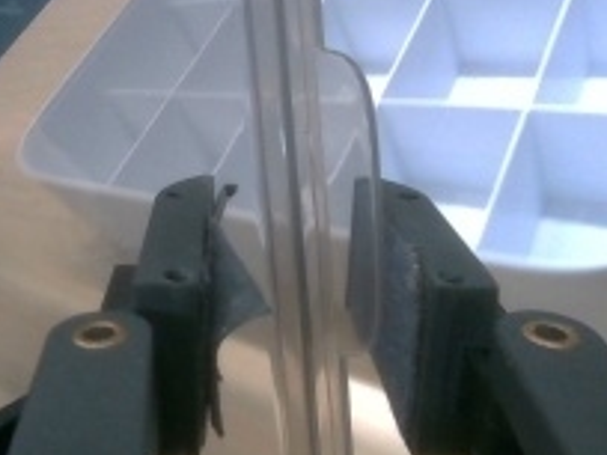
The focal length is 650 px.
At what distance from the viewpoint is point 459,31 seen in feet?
1.049

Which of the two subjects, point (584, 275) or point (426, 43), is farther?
point (426, 43)

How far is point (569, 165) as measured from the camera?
255mm

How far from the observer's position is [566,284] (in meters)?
0.194

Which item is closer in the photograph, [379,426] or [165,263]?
[165,263]

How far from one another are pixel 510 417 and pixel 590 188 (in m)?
0.214

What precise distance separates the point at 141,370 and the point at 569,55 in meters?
0.262

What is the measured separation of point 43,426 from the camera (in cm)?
5.7

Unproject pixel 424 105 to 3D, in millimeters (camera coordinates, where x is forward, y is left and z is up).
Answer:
(263, -47, 49)

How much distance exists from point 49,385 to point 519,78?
30.8cm

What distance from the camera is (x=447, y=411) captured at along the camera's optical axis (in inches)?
3.30

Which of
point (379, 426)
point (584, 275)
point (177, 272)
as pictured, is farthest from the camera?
point (379, 426)

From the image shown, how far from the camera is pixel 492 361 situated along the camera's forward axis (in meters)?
0.076

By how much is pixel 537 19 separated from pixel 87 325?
0.279 m

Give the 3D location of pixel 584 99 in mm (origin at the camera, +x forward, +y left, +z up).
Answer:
(304, -125, 58)

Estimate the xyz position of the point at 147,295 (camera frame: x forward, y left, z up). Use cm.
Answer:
(7.6, 1.9, -0.8)

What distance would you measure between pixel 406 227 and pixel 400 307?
0.011 metres

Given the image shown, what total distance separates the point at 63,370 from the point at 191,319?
1.7 centimetres

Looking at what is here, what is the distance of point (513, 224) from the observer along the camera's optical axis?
246 mm

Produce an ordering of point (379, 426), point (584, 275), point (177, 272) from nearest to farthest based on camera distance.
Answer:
point (177, 272) → point (584, 275) → point (379, 426)

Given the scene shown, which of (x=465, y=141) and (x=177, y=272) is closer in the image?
(x=177, y=272)

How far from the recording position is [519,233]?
25.4cm

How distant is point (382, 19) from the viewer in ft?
1.085
